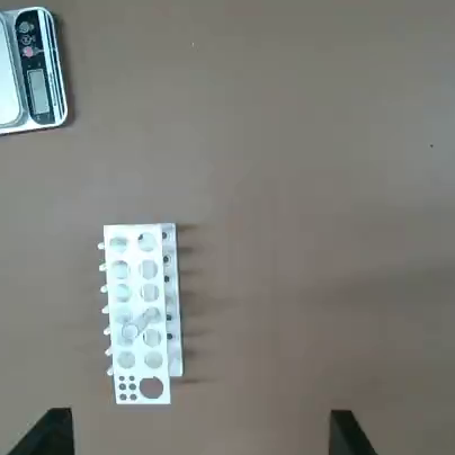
Relative to the gripper, is the rack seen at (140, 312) on the left? (Y/N)
Answer:
Y
Report the distance the rack lies ahead of the fingertips along the gripper's heading. (in m) Use a full sentence.
Answer:
The fingertips would come level with the rack after a forward move of 0.373 m.
